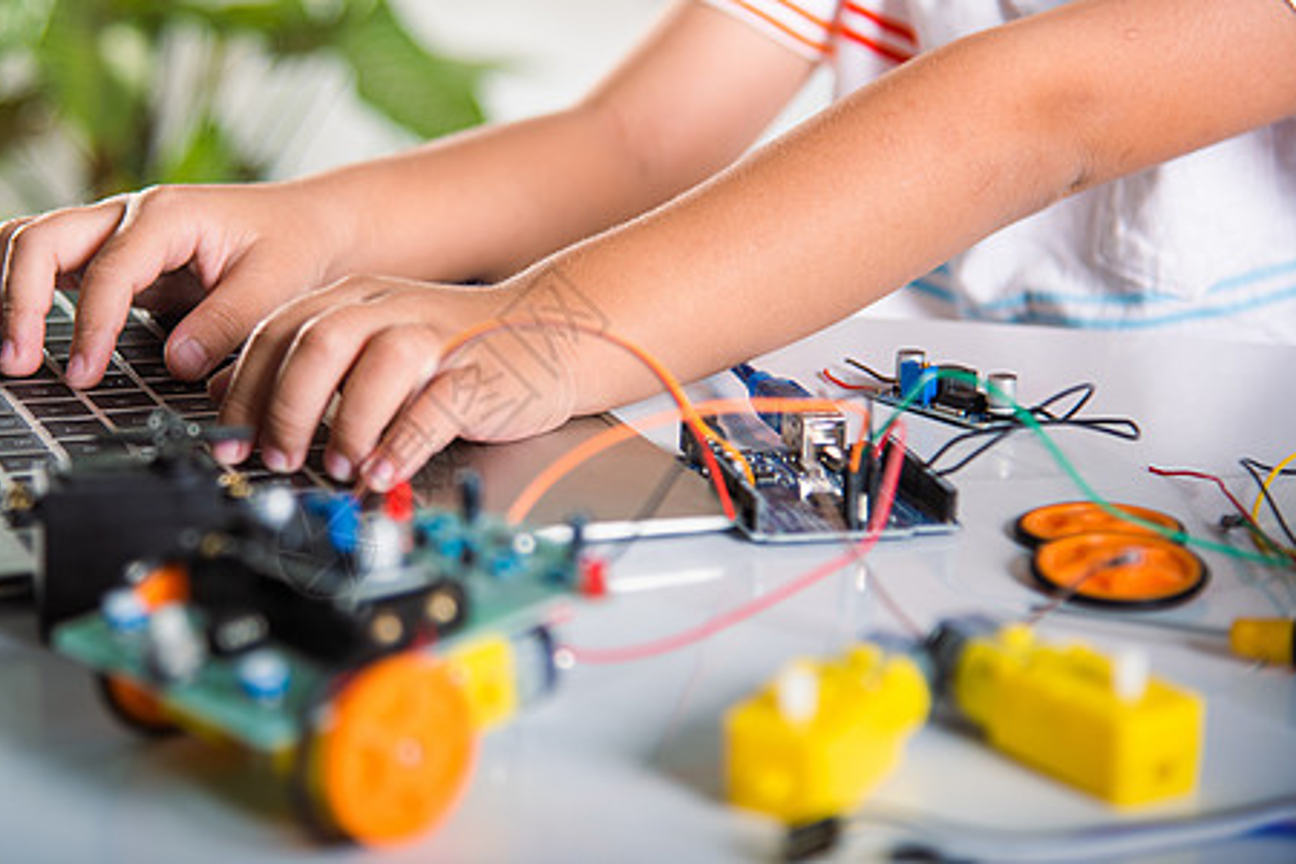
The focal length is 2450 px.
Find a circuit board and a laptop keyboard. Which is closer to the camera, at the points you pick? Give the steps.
Circuit board: at (439, 557), depth: about 61.5 cm
Laptop keyboard: at (38, 404), depth: about 87.9 cm
Compare the depths: 61.5 < 87.9
Closer: circuit board
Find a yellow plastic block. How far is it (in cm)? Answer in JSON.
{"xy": [1081, 715], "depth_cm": 57.9}
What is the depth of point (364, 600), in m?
0.554
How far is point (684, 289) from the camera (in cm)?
85.5
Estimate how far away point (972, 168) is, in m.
0.875
